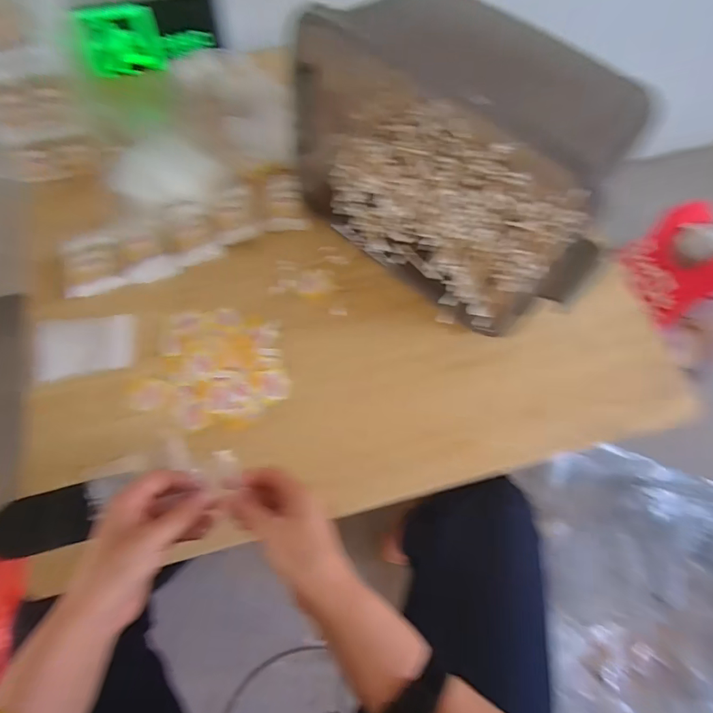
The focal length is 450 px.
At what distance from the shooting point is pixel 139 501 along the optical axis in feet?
1.216

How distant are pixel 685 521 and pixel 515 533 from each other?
58.1 centimetres

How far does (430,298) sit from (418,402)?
13.5 centimetres

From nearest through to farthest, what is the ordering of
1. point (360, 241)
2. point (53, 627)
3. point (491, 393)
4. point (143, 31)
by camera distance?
point (53, 627) < point (491, 393) < point (360, 241) < point (143, 31)

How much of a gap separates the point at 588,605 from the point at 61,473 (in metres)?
0.855

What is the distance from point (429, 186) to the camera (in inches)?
22.78

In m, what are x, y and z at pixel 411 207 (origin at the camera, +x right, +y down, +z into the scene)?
(0.071, -0.194, 0.589)

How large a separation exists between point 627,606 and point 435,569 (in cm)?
49.8

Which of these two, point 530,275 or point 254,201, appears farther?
point 254,201

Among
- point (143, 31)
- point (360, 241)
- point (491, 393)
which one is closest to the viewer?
point (491, 393)

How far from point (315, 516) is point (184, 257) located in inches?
15.17

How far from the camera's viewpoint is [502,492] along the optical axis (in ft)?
1.678

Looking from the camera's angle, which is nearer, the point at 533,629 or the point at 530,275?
the point at 533,629

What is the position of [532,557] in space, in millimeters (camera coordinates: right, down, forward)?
(188, 215, 485)

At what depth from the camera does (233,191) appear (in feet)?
2.004

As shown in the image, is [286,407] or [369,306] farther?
[369,306]

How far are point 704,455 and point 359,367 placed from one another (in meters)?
1.383

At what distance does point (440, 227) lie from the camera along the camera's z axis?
1.922ft

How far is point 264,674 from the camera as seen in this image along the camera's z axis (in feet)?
2.773

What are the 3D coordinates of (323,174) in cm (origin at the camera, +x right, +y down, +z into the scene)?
(-4.6, -24.7, 61.2)

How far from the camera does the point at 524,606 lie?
464mm

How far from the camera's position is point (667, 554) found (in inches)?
31.45

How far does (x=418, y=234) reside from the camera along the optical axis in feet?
1.948
